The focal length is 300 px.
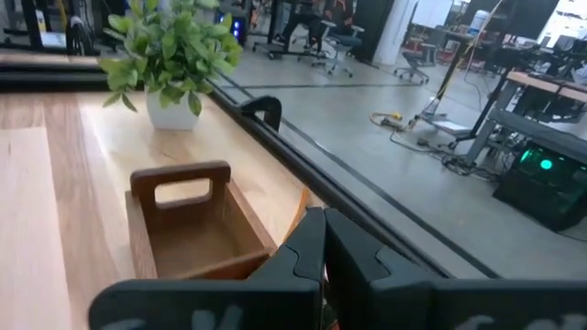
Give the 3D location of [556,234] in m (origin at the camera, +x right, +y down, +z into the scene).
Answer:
(1.734, 0.447, 1.952)

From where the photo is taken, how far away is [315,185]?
1.097 feet

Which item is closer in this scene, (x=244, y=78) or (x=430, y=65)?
(x=244, y=78)

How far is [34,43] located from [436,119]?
381.2cm

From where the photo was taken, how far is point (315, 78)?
4123 millimetres

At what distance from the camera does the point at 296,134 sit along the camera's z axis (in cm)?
252.9

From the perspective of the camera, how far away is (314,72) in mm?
4338

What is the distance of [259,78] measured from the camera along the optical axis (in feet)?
12.000

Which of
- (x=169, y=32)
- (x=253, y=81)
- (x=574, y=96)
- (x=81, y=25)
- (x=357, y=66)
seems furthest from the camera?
(x=357, y=66)

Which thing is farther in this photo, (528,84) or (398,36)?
(398,36)

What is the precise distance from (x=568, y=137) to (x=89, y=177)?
2763 millimetres

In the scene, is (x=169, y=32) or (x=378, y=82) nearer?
(x=169, y=32)

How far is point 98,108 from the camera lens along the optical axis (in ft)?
1.313

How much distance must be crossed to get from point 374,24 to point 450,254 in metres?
3.964

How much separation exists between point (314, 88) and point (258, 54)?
57.32 inches

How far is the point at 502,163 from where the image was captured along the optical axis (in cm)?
255.5

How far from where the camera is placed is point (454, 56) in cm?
286.4

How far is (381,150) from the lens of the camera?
8.398ft

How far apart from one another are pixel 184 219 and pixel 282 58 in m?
4.857

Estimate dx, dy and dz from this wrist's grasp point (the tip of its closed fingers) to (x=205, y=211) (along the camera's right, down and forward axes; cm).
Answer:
(-8.2, 1.7, 13.0)

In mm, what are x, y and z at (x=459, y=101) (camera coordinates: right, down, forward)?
(1791, -711, 3219)

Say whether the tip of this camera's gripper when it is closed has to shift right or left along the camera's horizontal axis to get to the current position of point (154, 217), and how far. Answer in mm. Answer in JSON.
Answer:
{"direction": "left", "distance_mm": 113}

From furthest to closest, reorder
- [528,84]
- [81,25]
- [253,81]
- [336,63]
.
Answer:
[336,63]
[253,81]
[528,84]
[81,25]

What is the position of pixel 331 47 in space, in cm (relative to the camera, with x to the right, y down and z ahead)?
(57.6, -185.0, 460.5)

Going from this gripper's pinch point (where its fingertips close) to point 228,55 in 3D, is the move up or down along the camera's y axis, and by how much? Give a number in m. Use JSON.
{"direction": "up", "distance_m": 0.152}

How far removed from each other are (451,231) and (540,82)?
1.350m

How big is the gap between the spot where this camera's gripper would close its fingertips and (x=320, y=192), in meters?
0.221
